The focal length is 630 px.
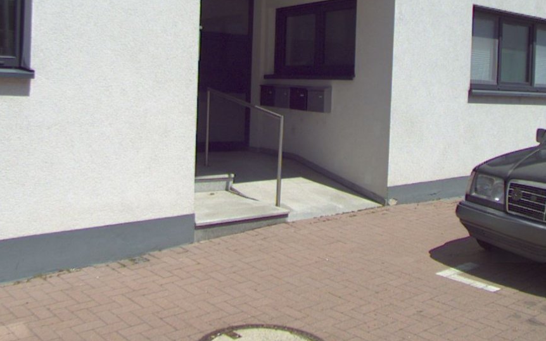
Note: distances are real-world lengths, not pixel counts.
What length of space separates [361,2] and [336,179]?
6.94 ft

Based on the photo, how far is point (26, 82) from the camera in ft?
14.5

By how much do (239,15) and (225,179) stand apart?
12.3ft

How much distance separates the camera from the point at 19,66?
4.48 m

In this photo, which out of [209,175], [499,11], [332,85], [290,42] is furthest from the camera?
[290,42]

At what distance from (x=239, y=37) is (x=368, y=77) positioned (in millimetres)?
2626

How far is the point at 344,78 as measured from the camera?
7696 millimetres

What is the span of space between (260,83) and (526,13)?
396cm

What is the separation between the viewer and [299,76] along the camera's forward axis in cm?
850

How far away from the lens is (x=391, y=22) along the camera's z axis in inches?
278

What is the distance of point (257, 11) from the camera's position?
927 centimetres

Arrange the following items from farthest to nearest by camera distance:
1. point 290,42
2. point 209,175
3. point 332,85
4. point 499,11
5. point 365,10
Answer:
point 290,42 → point 499,11 → point 332,85 → point 365,10 → point 209,175

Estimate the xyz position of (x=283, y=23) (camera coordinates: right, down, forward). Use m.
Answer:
(0.16, -2.10, 9.15)

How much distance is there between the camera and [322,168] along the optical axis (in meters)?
8.20

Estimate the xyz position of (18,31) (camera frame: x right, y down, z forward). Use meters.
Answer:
(-1.87, -0.98, 4.50)

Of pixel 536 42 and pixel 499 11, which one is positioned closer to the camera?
pixel 499 11

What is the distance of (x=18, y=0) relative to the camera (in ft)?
14.3

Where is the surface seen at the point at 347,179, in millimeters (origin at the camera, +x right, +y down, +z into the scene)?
(918, 97, 7829)

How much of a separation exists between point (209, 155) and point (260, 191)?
1.90 meters

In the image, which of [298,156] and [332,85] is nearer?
[332,85]

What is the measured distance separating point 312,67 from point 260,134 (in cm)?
138

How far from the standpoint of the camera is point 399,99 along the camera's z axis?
719cm
